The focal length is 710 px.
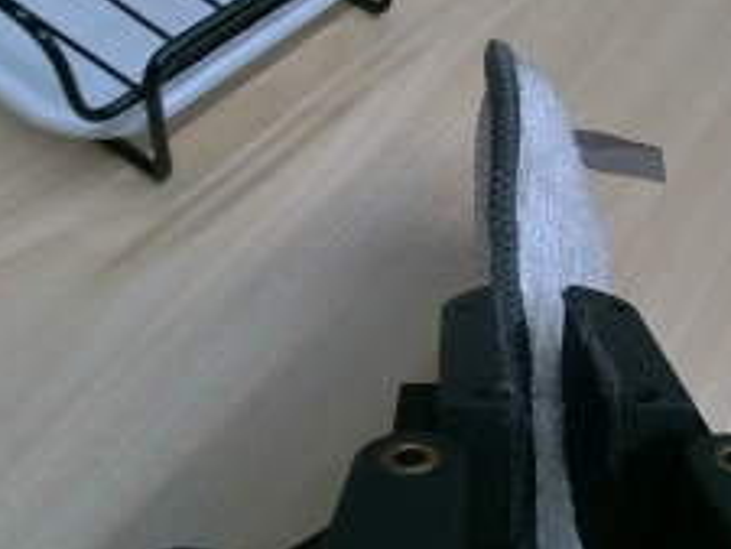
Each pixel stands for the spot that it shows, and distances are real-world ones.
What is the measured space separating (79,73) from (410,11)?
0.420 ft

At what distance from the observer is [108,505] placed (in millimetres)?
159

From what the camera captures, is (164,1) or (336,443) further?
(164,1)

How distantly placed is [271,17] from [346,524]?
0.562 ft

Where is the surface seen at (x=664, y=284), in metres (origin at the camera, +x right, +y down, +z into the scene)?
(0.096, 0.003, 0.216)

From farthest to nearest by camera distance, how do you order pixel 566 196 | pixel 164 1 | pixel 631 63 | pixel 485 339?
pixel 631 63 → pixel 164 1 → pixel 566 196 → pixel 485 339

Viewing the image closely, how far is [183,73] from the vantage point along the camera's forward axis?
0.618ft

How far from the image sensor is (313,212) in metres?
0.209

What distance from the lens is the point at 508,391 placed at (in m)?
0.080

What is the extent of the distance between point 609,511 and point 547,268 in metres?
0.052

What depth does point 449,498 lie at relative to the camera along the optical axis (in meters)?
0.064

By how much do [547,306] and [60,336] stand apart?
12.2 cm

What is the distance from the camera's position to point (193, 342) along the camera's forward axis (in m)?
0.182

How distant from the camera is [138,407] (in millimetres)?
172

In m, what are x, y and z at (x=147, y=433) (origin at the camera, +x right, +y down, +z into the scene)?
(-0.049, 0.037, 0.169)

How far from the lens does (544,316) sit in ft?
0.350

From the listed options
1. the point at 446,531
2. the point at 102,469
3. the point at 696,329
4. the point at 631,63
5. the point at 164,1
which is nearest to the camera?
the point at 446,531

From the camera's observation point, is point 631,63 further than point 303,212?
Yes

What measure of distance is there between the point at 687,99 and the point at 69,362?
235mm

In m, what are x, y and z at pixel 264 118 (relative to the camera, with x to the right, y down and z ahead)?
(-0.030, -0.048, 0.225)

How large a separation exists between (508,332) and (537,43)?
0.668 ft

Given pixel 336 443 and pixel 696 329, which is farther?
pixel 696 329

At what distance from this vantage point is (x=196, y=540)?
0.158 meters
